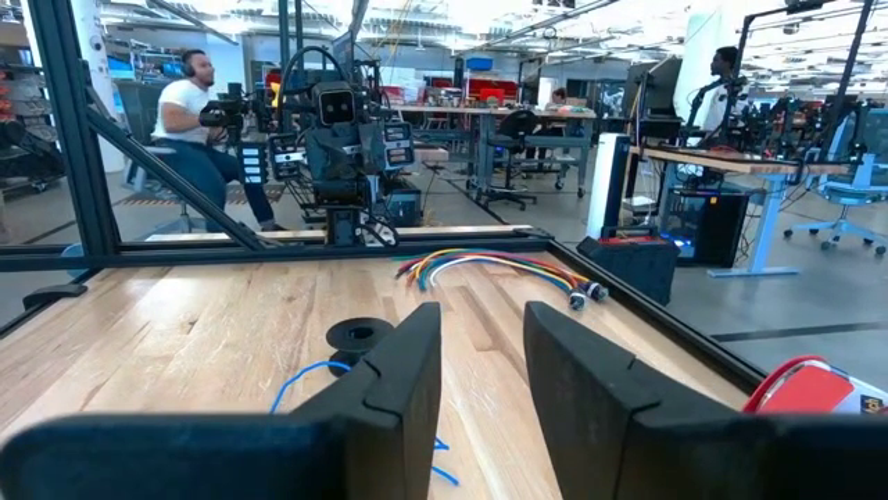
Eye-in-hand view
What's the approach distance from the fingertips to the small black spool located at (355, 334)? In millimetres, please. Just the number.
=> 284
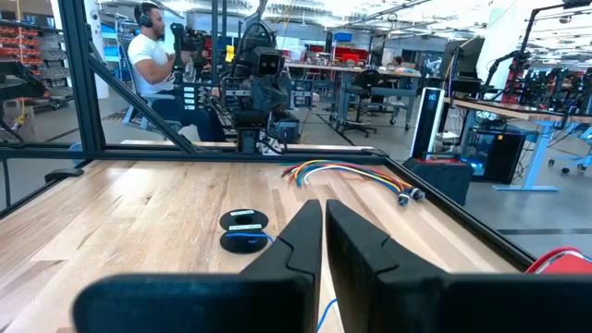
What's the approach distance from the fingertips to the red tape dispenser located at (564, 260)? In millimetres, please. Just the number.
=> 124
